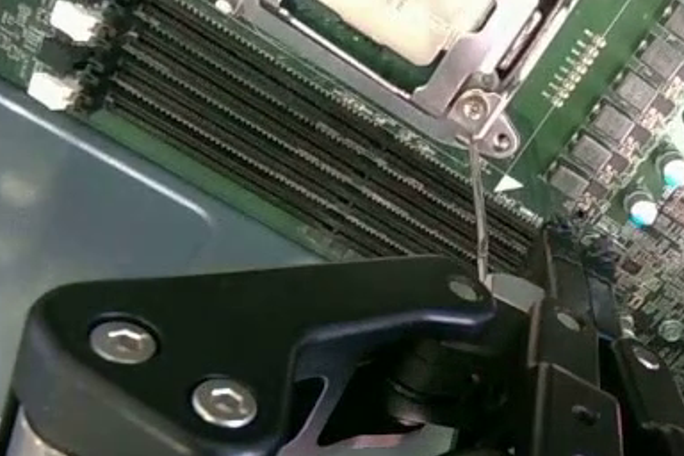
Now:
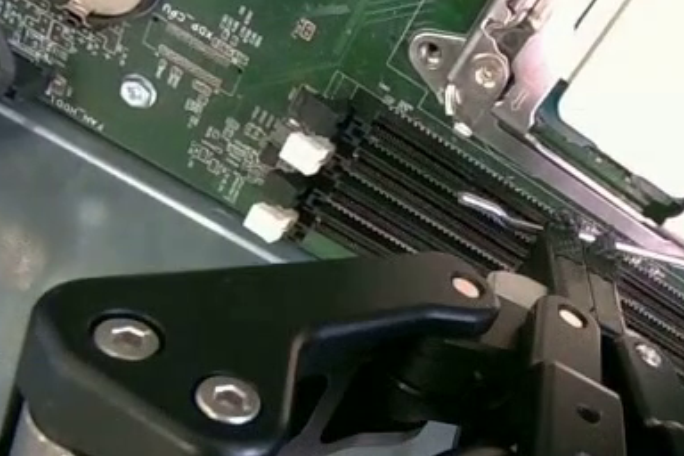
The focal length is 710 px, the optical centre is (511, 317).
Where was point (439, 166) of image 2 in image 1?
[213, 46]
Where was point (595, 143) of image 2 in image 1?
[341, 15]
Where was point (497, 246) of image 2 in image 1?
[277, 124]
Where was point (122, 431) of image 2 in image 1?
on the gripper
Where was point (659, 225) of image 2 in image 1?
[412, 95]
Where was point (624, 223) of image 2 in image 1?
[383, 97]
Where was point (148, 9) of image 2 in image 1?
out of view
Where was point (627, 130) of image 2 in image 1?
[364, 1]
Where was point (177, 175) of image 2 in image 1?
out of view
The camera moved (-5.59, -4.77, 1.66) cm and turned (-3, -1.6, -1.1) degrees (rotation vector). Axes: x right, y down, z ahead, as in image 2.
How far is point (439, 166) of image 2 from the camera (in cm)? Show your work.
Same point in image 1: (213, 46)
Lens distortion: small
With the camera's turn undone = (213, 46) rotated by (3, 1.6, 1.1) degrees = (235, 0)
Disparity in x = 235 - 439 = -204 px
Pixels from centre = 235 - 511 = -276 px
Depth = (focal length * move right - pixels from centre * move ahead) / disparity = (710 * (-5.59) - (-276) * 1.66) / (-204) = (-3968.9 - (-458.16)) / (-204) = -3510.74 / (-204) = 17.2 cm
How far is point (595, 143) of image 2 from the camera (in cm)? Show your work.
Same point in image 1: (341, 15)
Lens distortion: small
With the camera's turn undone = (341, 15) rotated by (3, 1.6, 1.1) degrees = (364, -31)
Disparity in x = 364 - 595 = -231 px
Pixels from centre = 364 - 511 = -147 px
Depth = (focal length * move right - pixels from centre * move ahead) / disparity = (710 * (-5.59) - (-147) * 1.66) / (-231) = (-3968.9 - (-244.02)) / (-231) = -3724.88 / (-231) = 16.1 cm
